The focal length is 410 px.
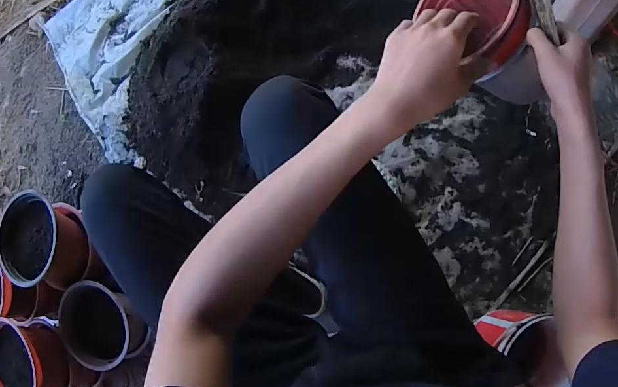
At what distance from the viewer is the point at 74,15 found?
112.6 centimetres

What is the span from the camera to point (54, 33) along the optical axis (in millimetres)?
1112

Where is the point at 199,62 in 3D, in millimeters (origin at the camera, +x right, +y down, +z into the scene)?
(-269, -302, 901)

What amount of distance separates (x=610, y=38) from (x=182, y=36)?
1255mm

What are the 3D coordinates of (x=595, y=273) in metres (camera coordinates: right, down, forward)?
(0.313, 0.100, 0.362)

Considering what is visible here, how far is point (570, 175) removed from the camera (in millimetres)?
381

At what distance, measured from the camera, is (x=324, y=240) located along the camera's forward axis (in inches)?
18.69

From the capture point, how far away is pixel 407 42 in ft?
1.19

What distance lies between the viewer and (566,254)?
391 mm

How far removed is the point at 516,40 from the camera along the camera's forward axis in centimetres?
40.5

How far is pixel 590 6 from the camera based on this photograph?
0.69 m

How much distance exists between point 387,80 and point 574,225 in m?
0.27

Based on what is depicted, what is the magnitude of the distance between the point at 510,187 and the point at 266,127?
2.305ft

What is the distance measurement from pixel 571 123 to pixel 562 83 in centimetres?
4.5

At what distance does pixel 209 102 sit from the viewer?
35.08 inches

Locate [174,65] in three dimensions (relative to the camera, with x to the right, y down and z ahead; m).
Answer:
(-0.336, -0.300, 0.914)
